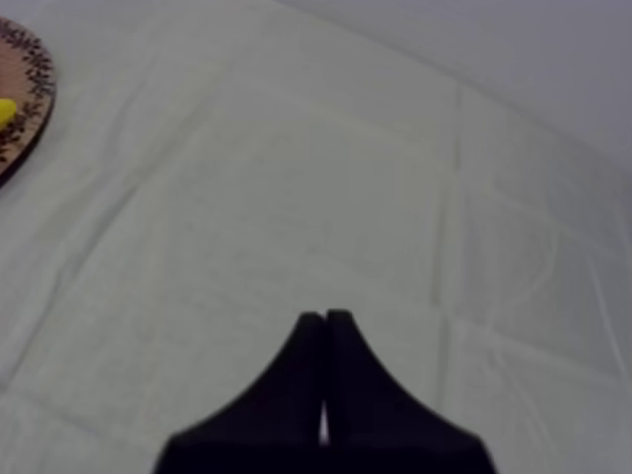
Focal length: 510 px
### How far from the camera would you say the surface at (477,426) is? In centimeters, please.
28.5

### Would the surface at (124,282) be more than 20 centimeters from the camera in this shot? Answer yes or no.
yes

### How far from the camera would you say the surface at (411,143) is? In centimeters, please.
47.4

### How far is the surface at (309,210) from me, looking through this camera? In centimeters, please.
38.1

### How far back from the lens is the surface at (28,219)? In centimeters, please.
31.9

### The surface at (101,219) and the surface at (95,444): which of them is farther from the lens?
surface at (101,219)

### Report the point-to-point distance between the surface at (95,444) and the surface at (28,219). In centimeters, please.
17.1

